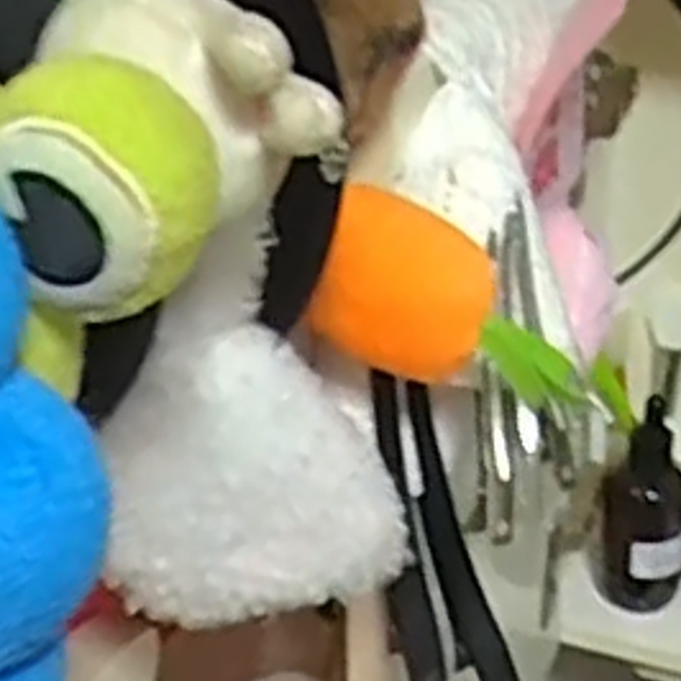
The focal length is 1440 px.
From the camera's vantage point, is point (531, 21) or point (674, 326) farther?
point (674, 326)

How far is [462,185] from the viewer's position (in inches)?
15.71

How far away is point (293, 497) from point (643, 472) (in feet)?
1.395

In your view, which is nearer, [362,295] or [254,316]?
[254,316]

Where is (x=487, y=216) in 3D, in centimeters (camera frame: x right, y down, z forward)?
(4.1, -3.5, 39.9)

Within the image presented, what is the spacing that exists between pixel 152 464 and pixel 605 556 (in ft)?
1.520

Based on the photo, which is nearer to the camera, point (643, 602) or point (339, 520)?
point (339, 520)

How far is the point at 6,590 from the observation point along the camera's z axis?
0.228 metres

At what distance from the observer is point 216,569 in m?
0.355

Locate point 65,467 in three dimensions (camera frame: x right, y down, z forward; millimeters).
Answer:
(-43, 20, 232)

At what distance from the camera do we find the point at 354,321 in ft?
1.179

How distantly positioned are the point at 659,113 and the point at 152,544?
0.413 meters

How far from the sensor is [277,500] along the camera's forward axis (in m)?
0.343

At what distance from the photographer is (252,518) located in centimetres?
34.7

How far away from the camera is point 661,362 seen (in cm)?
77.0

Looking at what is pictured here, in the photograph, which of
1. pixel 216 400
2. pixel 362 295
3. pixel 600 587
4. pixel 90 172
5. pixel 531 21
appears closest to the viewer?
pixel 90 172

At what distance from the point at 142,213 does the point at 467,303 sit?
147 millimetres

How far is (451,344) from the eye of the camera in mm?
360

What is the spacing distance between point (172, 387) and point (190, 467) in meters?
0.022

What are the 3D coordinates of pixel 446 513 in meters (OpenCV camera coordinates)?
(0.032, 0.052, 0.435)

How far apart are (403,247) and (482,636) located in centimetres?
15.1

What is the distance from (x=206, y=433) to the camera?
326 millimetres

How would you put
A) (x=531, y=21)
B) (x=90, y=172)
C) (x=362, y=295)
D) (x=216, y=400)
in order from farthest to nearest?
(x=531, y=21), (x=362, y=295), (x=216, y=400), (x=90, y=172)
